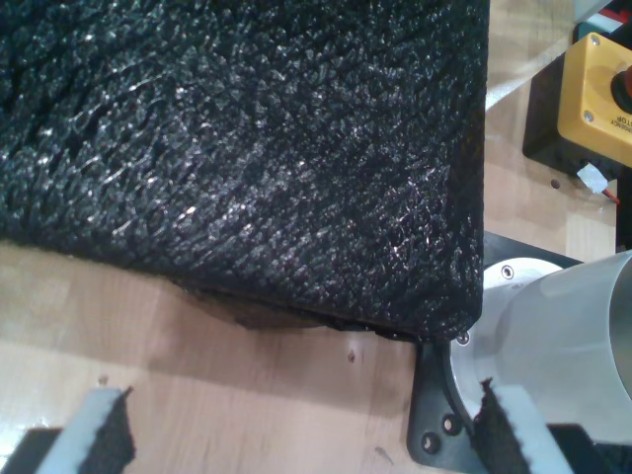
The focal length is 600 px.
- the spot at pixel (76, 285)-the mat at (248, 148) closer to camera: mat at (248, 148)
- 3D dist the mat at (248, 148) to the yellow button box at (597, 99) (cm): 24.3
- the yellow button box at (597, 99) camera depth (cm): 37.4
- true distance the spot at pixel (74, 134) to the spot at pixel (113, 98) (cm): 2.1
